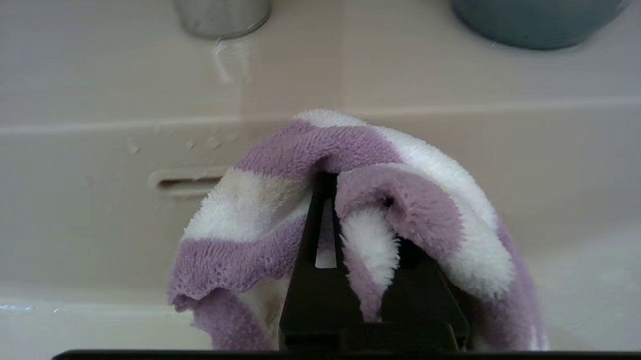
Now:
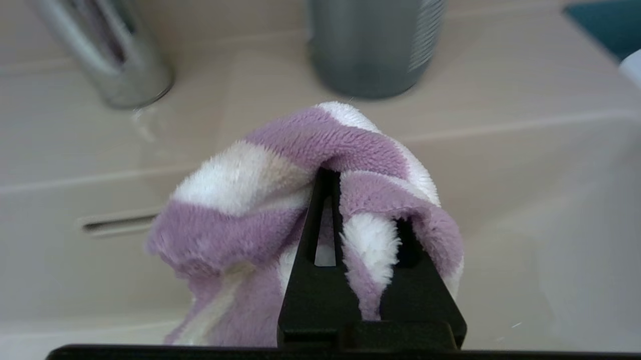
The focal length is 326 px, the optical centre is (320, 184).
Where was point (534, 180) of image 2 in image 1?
out of view
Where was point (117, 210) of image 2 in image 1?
[199, 166]
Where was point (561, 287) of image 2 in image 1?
out of view
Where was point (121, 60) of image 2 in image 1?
out of view
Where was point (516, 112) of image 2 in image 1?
out of view
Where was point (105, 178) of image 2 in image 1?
[190, 124]
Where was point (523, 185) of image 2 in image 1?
out of view
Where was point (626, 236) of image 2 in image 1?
out of view
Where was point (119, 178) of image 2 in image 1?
[208, 124]
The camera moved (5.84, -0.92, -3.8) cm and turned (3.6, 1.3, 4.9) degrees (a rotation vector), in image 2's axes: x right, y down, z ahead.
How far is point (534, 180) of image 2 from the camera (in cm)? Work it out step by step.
Match in image 1: out of view, so can't triangulate
Estimated depth ≈ 20.9 cm
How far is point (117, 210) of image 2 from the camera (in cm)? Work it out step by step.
Match in image 1: (199, 166)
Lens distortion: small
With the camera's turn undone = (199, 166) rotated by (-3.6, -1.3, -4.9) degrees = (190, 197)
Parallax in x = 190 - 117 = 73 px
Pixels from centre = 190 - 320 = -130 px
Depth = (focal length · move right - pixels from centre · move ahead) / parallax = (326 · 5.84 - (-130) · (-3.8)) / 73 = (1903.84 - 494) / 73 = 1409.84 / 73 = 19.3 cm
